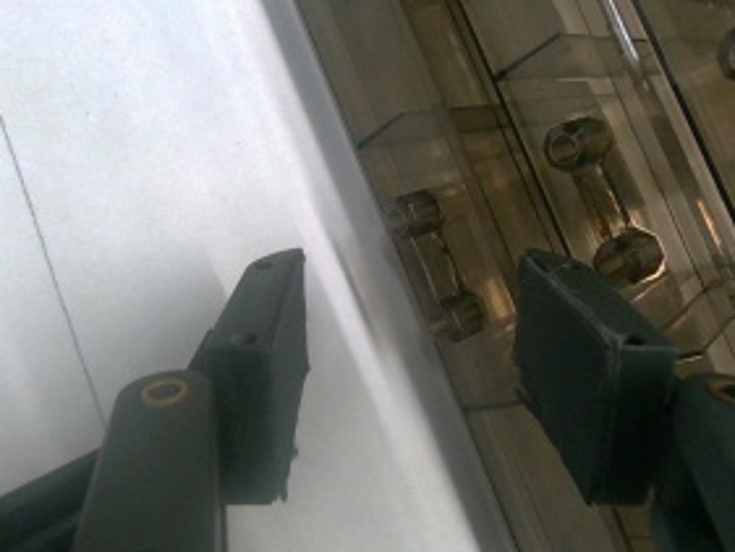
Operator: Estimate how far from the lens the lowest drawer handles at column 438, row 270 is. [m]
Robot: 0.13 m
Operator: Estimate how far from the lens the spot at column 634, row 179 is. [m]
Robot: 0.11 m
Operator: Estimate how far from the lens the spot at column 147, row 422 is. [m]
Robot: 0.06 m
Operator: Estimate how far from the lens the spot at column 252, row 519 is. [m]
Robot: 0.11 m
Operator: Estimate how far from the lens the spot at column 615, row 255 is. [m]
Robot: 0.11 m
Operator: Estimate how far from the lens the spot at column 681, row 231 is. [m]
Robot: 0.11 m
